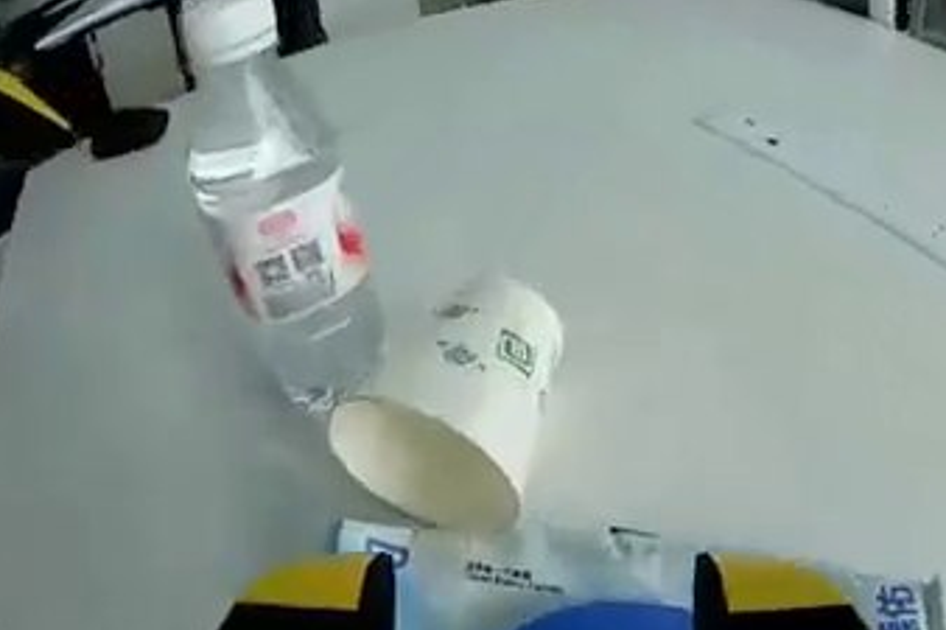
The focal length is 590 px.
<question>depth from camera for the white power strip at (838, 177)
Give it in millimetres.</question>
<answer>Approx. 429mm</answer>
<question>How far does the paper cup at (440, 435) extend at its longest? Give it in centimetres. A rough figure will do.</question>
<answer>Approx. 10cm</answer>
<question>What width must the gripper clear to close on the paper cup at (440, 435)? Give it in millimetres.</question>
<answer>Approx. 64mm</answer>
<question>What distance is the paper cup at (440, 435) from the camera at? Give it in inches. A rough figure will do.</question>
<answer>Approx. 8in</answer>
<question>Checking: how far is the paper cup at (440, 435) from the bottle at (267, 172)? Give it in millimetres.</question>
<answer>Approx. 110mm</answer>
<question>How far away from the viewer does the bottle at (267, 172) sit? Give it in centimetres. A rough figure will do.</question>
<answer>Approx. 19cm</answer>
